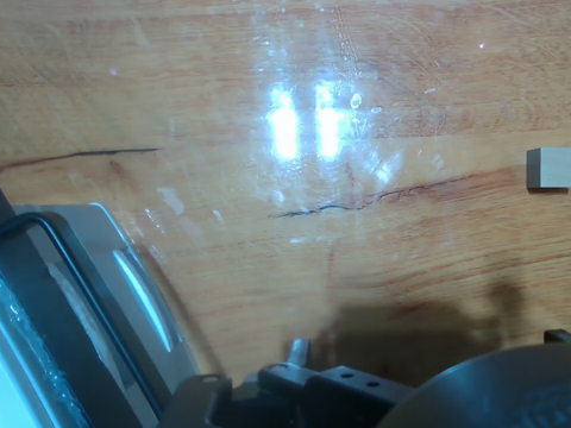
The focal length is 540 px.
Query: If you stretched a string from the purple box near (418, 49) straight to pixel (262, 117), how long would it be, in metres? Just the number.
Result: not visible
Query: Can you see the cube? True or false?
Result: true
